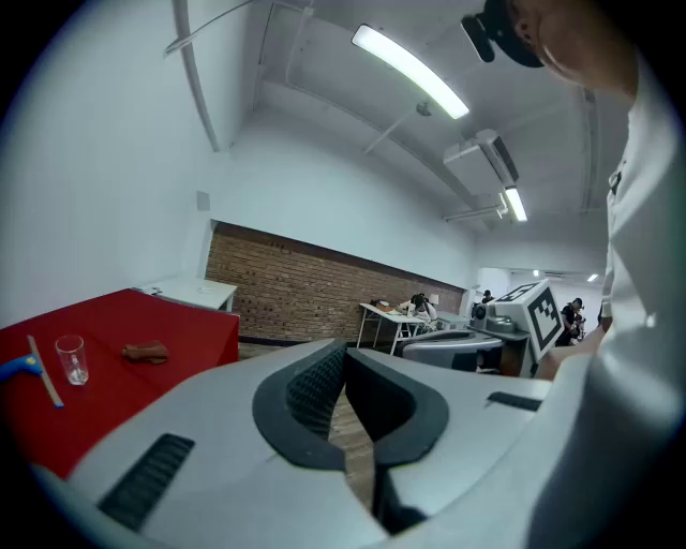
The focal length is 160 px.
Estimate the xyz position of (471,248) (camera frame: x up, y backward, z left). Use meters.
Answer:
(0.618, -3.553, -3.323)

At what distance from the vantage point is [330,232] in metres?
2.007

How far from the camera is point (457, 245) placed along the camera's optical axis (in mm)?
3225

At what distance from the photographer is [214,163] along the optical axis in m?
1.291

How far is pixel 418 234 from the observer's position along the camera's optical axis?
2650mm

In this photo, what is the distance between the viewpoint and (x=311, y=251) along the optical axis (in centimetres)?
204.9

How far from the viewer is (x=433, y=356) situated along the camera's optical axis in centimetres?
13.2

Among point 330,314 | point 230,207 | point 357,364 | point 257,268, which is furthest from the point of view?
point 330,314

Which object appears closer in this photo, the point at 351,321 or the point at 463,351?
the point at 463,351

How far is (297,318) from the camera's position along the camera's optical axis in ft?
6.734

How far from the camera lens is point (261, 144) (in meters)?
1.515

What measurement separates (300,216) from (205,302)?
1.365 m

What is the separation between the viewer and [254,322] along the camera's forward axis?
1826 millimetres

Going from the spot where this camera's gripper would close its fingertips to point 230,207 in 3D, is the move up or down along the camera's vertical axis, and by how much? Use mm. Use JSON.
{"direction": "up", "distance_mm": 761}

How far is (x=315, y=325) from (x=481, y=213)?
3.506 meters

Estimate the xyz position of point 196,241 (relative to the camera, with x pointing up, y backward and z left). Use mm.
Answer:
(313, -1320, 1528)

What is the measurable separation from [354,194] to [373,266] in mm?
1095

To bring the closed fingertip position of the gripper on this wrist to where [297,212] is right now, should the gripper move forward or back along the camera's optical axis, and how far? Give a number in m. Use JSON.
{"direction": "forward", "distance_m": 1.701}

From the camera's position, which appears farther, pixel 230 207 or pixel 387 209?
pixel 387 209

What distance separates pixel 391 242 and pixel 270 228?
5.666ft

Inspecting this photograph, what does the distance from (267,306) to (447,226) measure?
143.29 inches

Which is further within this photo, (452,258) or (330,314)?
(452,258)

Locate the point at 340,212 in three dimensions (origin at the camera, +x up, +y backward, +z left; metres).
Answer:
(0.773, -2.033, 0.045)

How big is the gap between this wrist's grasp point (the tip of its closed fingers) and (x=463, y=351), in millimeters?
108

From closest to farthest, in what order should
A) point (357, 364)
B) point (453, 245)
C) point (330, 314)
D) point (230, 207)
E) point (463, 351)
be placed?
point (357, 364) < point (463, 351) < point (230, 207) < point (330, 314) < point (453, 245)

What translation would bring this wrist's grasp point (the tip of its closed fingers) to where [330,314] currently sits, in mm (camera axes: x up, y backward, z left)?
(-558, -2134, 194)

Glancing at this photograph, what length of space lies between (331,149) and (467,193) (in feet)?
8.133
